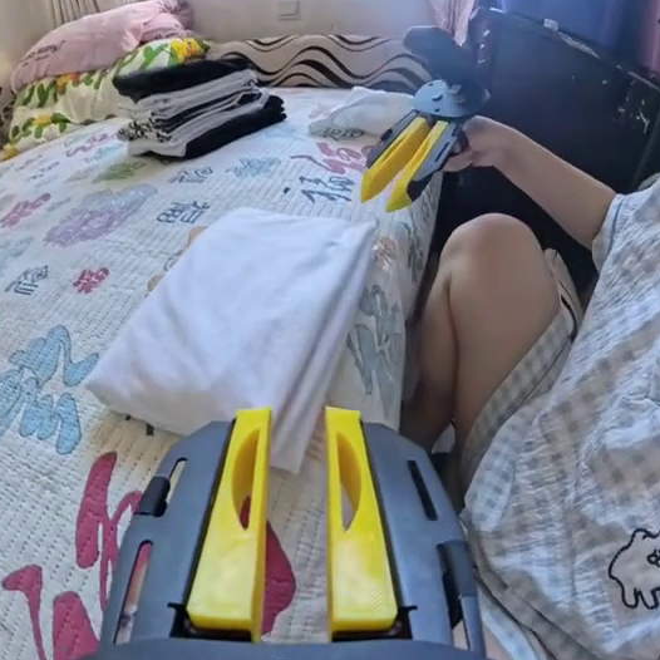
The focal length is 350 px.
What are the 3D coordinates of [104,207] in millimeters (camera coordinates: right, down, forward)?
(-362, -220, 500)

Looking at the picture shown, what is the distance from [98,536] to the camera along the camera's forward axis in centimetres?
17.2

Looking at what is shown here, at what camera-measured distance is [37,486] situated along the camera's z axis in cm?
19.8

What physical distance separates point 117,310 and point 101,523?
23.4 cm

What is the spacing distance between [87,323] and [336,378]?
0.276 meters

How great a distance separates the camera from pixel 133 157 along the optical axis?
25.74 inches

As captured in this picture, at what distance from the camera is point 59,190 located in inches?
23.48

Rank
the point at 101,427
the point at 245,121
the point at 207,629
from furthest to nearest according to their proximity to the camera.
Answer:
the point at 245,121
the point at 101,427
the point at 207,629

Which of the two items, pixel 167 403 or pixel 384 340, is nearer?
pixel 167 403

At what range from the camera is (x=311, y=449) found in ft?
0.802

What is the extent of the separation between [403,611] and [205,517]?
4.9 centimetres

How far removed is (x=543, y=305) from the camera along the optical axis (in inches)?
16.26

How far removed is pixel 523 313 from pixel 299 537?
0.378 metres

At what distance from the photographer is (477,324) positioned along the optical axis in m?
0.449

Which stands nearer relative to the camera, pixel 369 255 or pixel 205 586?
pixel 205 586

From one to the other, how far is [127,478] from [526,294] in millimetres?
473

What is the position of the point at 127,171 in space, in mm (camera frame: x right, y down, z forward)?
(-388, -334, 603)

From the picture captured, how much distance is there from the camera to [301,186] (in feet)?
1.740

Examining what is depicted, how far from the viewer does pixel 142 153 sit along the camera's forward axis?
67.5 cm

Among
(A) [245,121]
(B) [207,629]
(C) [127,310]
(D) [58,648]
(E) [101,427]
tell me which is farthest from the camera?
(A) [245,121]

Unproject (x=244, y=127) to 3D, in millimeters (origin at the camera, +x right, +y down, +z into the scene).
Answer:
(-175, -452, 706)

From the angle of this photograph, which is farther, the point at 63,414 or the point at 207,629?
the point at 63,414

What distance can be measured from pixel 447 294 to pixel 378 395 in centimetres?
21.5
